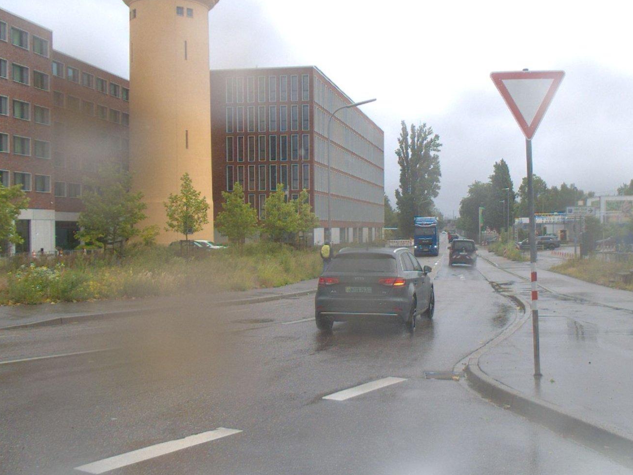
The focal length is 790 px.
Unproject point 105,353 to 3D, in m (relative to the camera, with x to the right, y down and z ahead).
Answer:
(-2.88, 1.51, 10.85)

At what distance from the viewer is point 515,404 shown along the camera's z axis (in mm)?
7992

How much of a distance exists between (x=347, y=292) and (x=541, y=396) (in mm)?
5620

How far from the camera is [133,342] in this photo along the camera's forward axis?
39.4 feet

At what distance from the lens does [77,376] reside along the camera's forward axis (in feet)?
29.0

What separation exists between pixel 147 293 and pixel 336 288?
30.5 feet

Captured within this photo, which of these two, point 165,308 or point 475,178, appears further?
point 165,308

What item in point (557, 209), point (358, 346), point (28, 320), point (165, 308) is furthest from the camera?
point (557, 209)

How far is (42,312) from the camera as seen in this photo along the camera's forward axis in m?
19.0

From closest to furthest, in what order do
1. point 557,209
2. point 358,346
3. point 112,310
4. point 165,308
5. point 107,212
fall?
point 358,346 < point 112,310 < point 165,308 < point 107,212 < point 557,209

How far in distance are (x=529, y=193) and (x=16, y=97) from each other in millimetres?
47516

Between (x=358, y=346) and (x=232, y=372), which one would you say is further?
(x=358, y=346)

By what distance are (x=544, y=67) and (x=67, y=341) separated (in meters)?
7.86

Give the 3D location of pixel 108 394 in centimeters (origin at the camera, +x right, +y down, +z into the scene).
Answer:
(-201, 146, 773)

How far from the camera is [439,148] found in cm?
888

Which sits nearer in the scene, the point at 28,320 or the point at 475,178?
the point at 475,178

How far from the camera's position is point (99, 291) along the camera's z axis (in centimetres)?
1979

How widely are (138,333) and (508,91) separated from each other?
300 inches

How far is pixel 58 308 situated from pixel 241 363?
10791 millimetres

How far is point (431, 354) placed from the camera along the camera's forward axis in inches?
417

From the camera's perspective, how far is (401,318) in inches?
507

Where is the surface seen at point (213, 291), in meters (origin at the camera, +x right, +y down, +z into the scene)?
(-3.09, 1.56, 23.82)

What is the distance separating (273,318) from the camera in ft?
51.8
